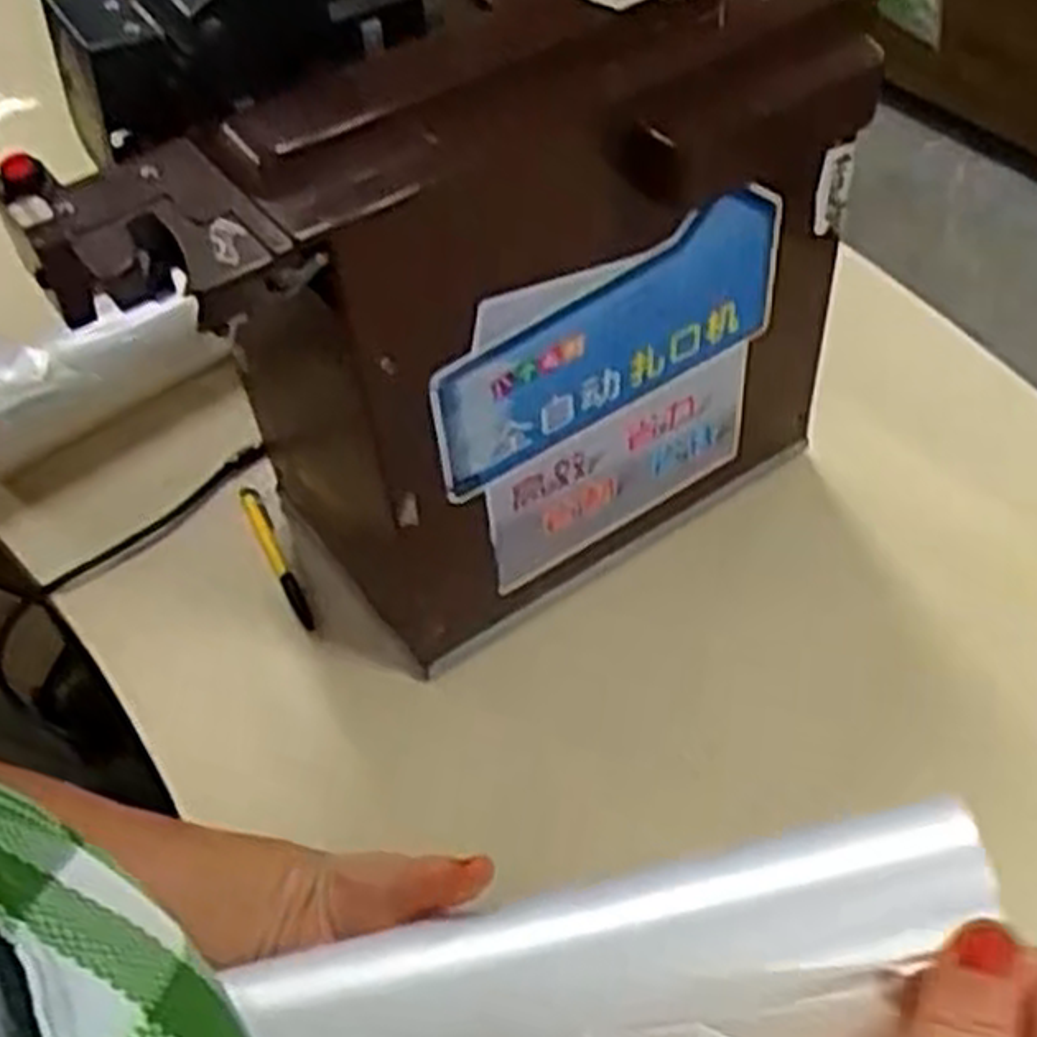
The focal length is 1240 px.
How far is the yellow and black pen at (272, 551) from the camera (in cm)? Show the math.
Edge pixels: (243, 487), (311, 633)
Real size across the view ≈ 11.2 cm
Size in the image = √((311 − 243)² + (633 − 487)²) = 161 px
Depth = focal length × real size / size in the image = 1240 × 11.2 / 161 = 86.3 cm
